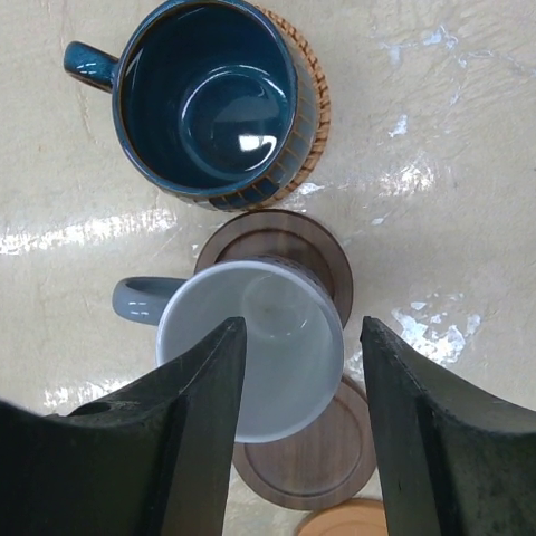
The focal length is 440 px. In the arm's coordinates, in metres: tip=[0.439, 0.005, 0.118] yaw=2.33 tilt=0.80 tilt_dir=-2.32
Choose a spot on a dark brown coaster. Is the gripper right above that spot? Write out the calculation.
Dark brown coaster: at (281, 233)
Where the gripper would land: (316, 292)
Offset right in the image ≈ -0.019 m
Offset up in the image ≈ 0.033 m
Image right, in the arm's axes = (cos(yaw), sin(yaw)) = (cos(2.33), sin(2.33)) = (-0.688, 0.725)
Image up, in the arm's axes = (-sin(yaw), cos(yaw)) = (-0.725, -0.688)
Move = offset right × image right + offset up × image up = -0.019 × (-0.688, 0.725) + 0.033 × (-0.725, -0.688) = (-0.011, -0.036) m
Target = tip + move = (0.439, 0.005) + (-0.011, -0.036) = (0.428, -0.031) m
Length of the move = √((-0.011)² + (-0.036)²) = 0.038 m
Lined up (within 0.02 m)? 0.038 ≥ 0.02, so no
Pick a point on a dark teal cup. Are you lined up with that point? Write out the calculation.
Dark teal cup: at (214, 108)
Where the gripper would land: (316, 292)
Offset right in the image ≈ -0.052 m
Offset up in the image ≈ 0.098 m
Image right, in the arm's axes = (cos(yaw), sin(yaw)) = (cos(2.33), sin(2.33)) = (-0.688, 0.725)
Image up, in the arm's axes = (-sin(yaw), cos(yaw)) = (-0.725, -0.688)
Move = offset right × image right + offset up × image up = -0.052 × (-0.688, 0.725) + 0.098 × (-0.725, -0.688) = (-0.035, -0.105) m
Target = tip + move = (0.439, 0.005) + (-0.035, -0.105) = (0.404, -0.100) m
Length of the move = √((-0.035)² + (-0.105)²) = 0.111 m
Lined up (within 0.02 m)? 0.111 ≥ 0.02, so no
